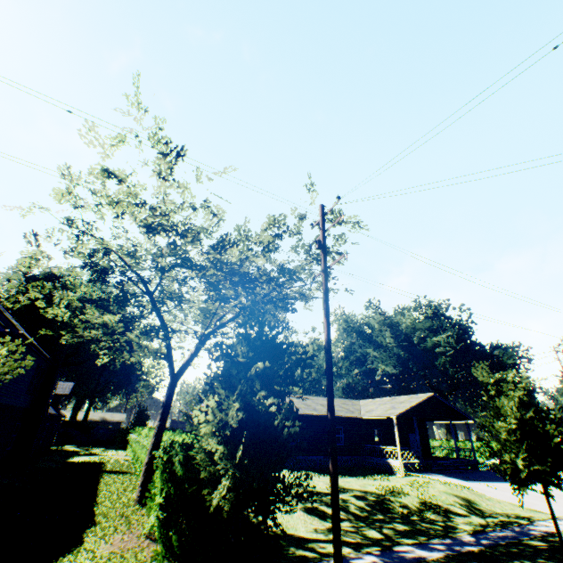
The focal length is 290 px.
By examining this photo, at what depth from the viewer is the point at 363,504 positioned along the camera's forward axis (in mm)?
14292

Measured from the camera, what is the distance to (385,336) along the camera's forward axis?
242 ft

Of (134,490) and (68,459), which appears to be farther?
(68,459)

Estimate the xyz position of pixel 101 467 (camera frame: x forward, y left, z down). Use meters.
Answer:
(20.35, 12.81, 13.28)

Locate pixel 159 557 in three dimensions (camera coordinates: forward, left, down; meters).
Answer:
(8.78, 3.74, 8.50)

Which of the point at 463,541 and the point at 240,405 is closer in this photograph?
the point at 240,405

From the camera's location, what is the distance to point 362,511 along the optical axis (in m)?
13.6

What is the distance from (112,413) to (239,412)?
93.5m

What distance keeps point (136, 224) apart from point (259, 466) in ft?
31.0

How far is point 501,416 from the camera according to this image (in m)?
11.3

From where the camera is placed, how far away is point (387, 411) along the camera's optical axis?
26.8 meters

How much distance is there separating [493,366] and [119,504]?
3053 inches

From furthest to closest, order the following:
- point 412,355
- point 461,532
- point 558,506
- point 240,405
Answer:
1. point 412,355
2. point 558,506
3. point 461,532
4. point 240,405

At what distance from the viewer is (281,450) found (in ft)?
20.9

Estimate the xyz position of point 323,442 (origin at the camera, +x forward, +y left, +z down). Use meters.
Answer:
(26.55, -3.96, 15.01)

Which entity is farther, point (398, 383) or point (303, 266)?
point (398, 383)

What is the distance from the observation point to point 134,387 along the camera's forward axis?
7668 centimetres

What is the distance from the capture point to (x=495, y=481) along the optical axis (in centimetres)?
2234

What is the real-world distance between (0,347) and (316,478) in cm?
1963

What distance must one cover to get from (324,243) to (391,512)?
13638 millimetres

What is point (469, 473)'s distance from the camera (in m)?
24.7

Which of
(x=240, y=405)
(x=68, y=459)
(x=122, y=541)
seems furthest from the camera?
(x=68, y=459)

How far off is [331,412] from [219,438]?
3.52 meters
